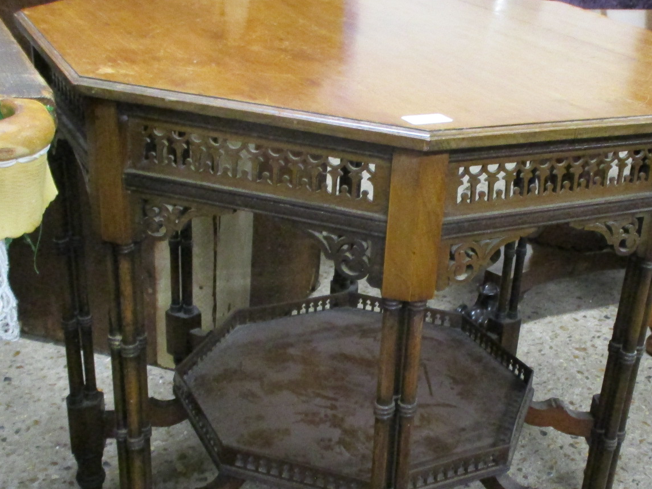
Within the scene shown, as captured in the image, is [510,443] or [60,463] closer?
[510,443]

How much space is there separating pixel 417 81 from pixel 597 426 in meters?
0.61

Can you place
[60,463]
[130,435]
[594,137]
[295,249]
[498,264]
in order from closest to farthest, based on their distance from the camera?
1. [594,137]
2. [130,435]
3. [60,463]
4. [295,249]
5. [498,264]

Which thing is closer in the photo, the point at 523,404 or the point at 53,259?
the point at 523,404

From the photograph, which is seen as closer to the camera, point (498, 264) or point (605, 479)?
point (605, 479)

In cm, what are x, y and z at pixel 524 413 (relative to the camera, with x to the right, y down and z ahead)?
(33, 28, 143)

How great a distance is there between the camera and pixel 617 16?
2543mm

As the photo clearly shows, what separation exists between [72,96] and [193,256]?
0.96m

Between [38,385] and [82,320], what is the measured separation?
625 millimetres

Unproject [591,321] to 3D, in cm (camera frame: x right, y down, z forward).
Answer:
(77, 22, 252)

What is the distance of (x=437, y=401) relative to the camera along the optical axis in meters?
1.46

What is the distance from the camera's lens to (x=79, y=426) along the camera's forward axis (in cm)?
160

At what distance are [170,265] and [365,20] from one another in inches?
31.6

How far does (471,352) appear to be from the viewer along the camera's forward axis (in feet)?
5.34

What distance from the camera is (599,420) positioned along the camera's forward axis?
1.31 m

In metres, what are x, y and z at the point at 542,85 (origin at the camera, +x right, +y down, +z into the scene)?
(0.27, -0.20, 1.10)

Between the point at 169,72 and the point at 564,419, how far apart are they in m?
0.85

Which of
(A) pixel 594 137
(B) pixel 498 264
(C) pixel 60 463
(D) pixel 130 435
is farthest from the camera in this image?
(B) pixel 498 264

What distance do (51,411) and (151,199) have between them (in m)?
1.06

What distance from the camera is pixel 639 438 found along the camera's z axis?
78.6 inches

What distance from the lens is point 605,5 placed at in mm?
3501

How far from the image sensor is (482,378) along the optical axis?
154cm

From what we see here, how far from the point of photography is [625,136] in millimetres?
1055
